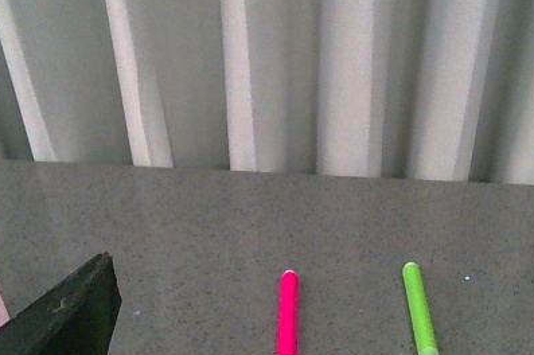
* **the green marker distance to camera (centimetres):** 42.5
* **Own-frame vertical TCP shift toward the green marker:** down
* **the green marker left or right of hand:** right
